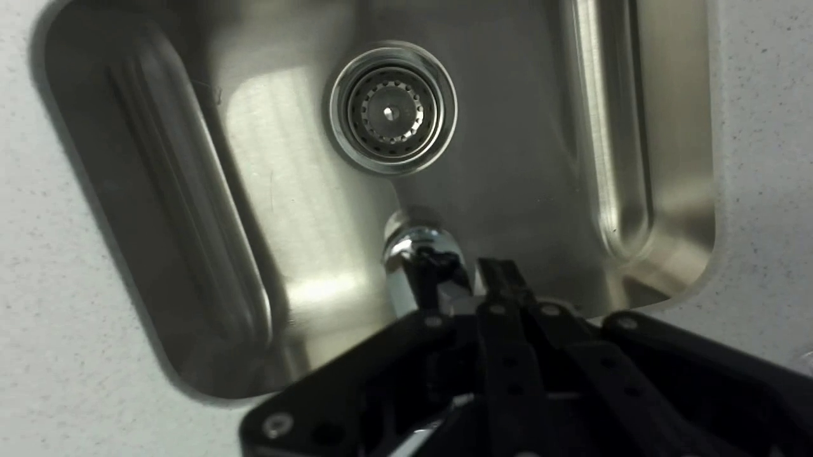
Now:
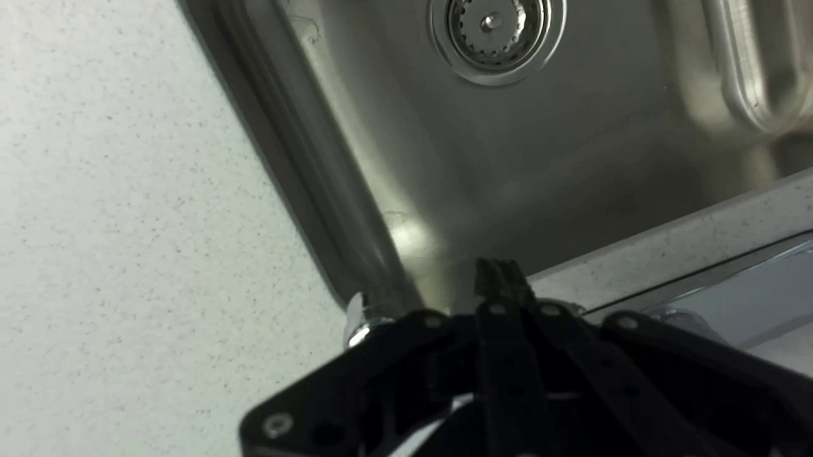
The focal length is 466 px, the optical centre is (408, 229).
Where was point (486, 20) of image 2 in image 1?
[386, 111]
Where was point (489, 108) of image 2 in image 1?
[377, 191]
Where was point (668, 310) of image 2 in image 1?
hidden
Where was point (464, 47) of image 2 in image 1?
[362, 132]
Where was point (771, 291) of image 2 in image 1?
hidden
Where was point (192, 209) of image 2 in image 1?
[26, 270]
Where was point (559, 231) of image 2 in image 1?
hidden
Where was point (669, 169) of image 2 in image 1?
[534, 273]
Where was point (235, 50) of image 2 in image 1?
[122, 107]
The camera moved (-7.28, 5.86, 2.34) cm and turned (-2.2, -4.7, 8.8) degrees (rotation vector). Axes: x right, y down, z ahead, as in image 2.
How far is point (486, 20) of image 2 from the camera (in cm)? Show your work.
In image 1: (386, 111)
Lens distortion: small
Corrected for the turn = (386, 111) rotated by (2.2, 4.7, -8.8) degrees = (405, 94)
Disparity in x = 405 - 486 = -81 px
Pixels from centre = 405 - 408 = -3 px
Depth = (focal length * move right - pixels from centre * move ahead) / disparity = (466 * (-7.28) - (-3) * 2.34) / (-81) = (-3392.48 - (-7.02)) / (-81) = -3385.46 / (-81) = 41.8 cm
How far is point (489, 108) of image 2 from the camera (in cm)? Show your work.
In image 1: (377, 191)
Lens distortion: small
Corrected for the turn = (377, 191) rotated by (2.2, 4.7, -8.8) degrees = (408, 175)
Disparity in x = 408 - 489 = -81 px
Pixels from centre = 408 - 408 = 0 px
Depth = (focal length * move right - pixels from centre * move ahead) / disparity = (466 * (-7.28) - 0 * 2.34) / (-81) = (-3392.48 - 0) / (-81) = -3392.48 / (-81) = 41.9 cm
